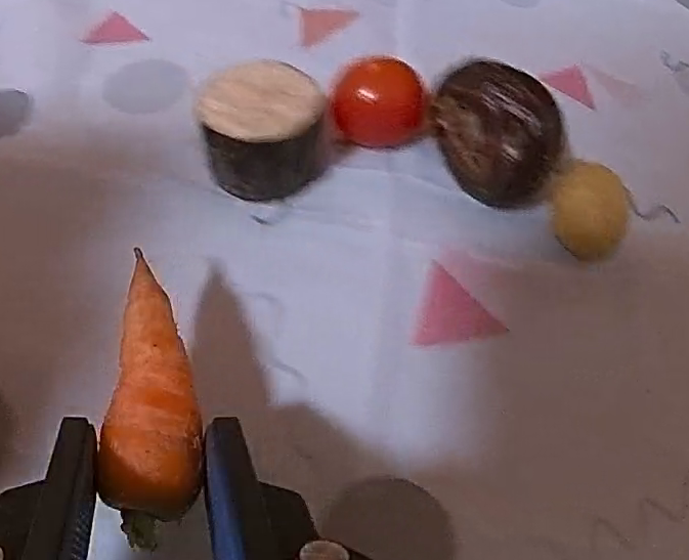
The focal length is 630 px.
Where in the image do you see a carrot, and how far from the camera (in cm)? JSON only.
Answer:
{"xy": [155, 393], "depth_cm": 11.4}

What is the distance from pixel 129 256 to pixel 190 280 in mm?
19

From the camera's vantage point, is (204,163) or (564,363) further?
(204,163)

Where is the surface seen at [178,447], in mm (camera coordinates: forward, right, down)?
(109, -29, 31)

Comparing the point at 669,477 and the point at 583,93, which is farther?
the point at 583,93

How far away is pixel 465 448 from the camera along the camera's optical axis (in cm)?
14.4

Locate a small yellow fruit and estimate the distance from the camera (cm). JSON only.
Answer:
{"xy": [590, 209], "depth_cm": 17.2}

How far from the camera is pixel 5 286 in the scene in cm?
15.1

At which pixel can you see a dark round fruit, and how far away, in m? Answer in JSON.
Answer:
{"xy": [498, 147], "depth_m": 0.173}

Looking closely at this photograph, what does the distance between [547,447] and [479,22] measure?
0.181m

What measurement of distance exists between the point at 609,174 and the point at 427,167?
58mm

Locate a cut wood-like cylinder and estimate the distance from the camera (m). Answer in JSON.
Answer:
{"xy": [262, 129], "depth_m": 0.164}

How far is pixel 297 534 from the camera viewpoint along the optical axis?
0.090 m

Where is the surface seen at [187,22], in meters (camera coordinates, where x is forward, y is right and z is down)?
(0.230, -0.058, -0.103)

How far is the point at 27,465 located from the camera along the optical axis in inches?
4.93

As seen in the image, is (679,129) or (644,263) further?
(679,129)

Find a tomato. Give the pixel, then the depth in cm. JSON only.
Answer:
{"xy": [380, 101], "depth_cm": 18.5}

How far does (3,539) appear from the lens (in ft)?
0.242

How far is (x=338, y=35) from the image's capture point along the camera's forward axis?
23.5 centimetres

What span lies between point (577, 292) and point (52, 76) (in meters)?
0.191

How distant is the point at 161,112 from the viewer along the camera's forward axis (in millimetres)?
198

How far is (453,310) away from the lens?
0.167 meters
